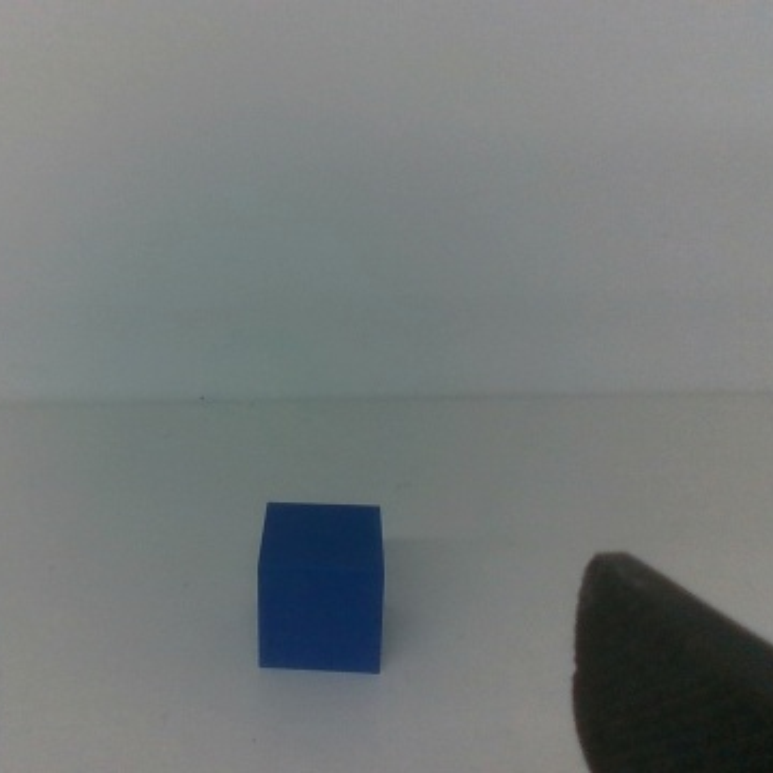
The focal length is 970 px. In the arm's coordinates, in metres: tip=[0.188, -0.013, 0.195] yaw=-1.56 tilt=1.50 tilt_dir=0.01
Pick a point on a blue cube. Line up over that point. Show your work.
Blue cube: at (325, 585)
Where the gripper would land: below the image
Offset right in the image ≈ 0.030 m
Offset up in the image ≈ 0.220 m
Image right, in the arm's axes = (cos(yaw), sin(yaw)) = (cos(-1.56), sin(-1.56)) = (0.011, -1.000)
Image up, in the arm's axes = (-sin(yaw), cos(yaw)) = (1.000, 0.011)
Move = offset right × image right + offset up × image up = 0.030 × (0.011, -1.000) + 0.220 × (1.000, 0.011) = (0.220, -0.028) m
Goal = tip + move = (0.188, -0.013) + (0.220, -0.028) = (0.408, -0.041) m
Distance to move = √(0.220² + (-0.028)²) = 0.222 m
Lined up already (within 0.02 m)? 0.222 ≥ 0.02, so no
